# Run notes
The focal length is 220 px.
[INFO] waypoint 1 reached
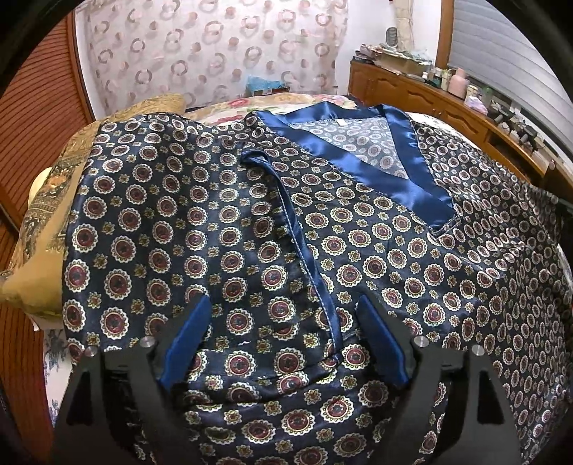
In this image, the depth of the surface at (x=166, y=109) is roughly 19.4cm.
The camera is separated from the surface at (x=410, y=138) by 23.7cm.
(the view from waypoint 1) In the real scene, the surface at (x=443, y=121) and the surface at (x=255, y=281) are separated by 155.9cm, point to point.
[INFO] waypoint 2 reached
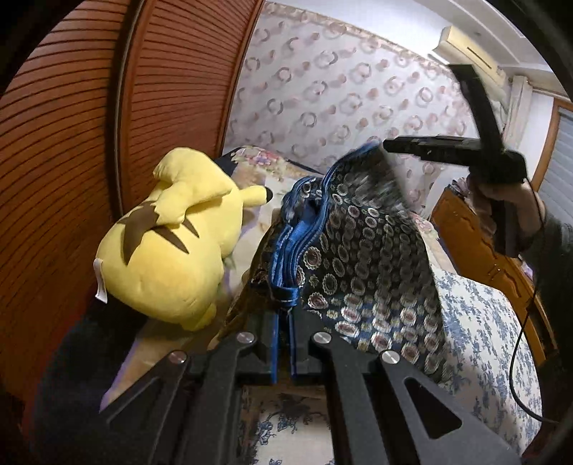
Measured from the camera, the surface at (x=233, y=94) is 93.4cm away.
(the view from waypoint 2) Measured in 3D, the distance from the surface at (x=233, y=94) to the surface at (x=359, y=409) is 121.6cm.
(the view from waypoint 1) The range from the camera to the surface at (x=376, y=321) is 8.5cm.
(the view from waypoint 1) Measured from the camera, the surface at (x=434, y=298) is 11.3cm away.
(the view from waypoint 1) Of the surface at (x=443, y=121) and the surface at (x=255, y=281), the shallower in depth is the surface at (x=255, y=281).
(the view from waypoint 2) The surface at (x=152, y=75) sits 38.2cm from the camera.
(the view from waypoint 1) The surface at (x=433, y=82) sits 108.4cm from the camera.
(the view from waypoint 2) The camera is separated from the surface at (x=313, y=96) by 162.7cm.
